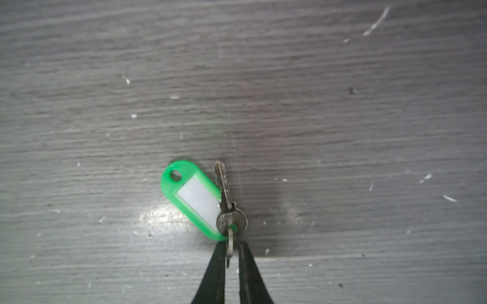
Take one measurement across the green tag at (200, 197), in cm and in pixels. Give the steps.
Physical size ~ 2.3 cm
Edges: (185, 214), (214, 184)
Apparent size = sqrt((214 - 185)**2 + (214 - 184)**2) = 42 px
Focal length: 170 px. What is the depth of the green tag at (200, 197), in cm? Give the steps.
Depth = focal length * physical size / apparent size = 170 * 2.3 / 42 = 9.3 cm
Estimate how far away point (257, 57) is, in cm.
7.3
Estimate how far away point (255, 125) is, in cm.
8.0
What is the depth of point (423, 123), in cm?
7.7
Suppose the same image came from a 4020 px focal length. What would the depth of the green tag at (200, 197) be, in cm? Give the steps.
Depth = focal length * physical size / apparent size = 4020 * 2.3 / 42 = 220.1 cm
